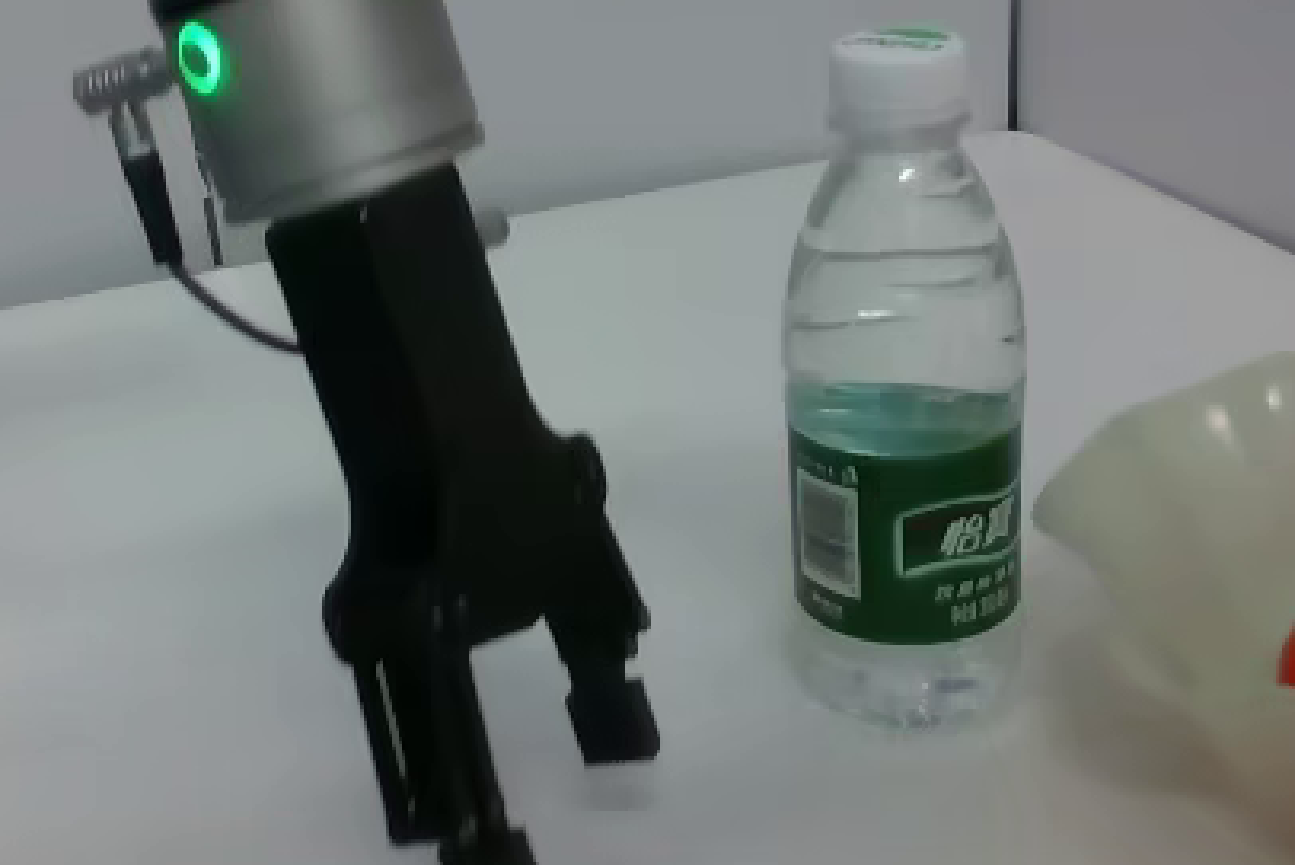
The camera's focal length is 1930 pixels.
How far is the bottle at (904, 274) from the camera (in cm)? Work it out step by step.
Actual size ≈ 17.9 cm
Opposite edges: (904, 27), (904, 726)
Size in the image = 726 − 27 = 699 px
Depth = focal length × actual size / size in the image = 1930 × 17.9 / 699 = 49.4 cm
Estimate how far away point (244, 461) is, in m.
0.703
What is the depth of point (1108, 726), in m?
0.503
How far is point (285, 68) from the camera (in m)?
0.372
